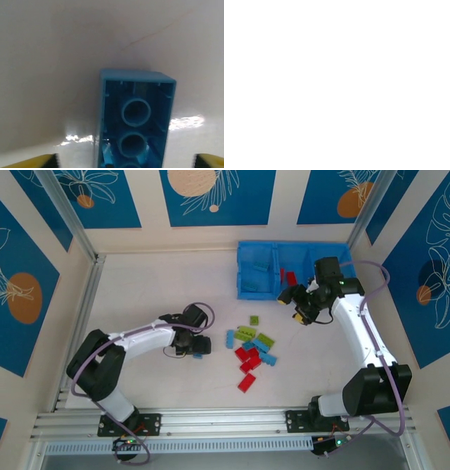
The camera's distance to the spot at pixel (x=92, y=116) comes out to 10.7 cm.
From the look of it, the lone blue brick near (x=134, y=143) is 9.5 cm from the camera.
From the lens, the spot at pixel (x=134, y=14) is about 9.7 cm away.
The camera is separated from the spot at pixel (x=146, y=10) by 9.8 cm.
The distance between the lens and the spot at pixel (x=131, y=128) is 9.3 cm.
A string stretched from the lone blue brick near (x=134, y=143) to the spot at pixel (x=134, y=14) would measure 6.2 cm.
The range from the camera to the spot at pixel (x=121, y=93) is 9.6 cm.
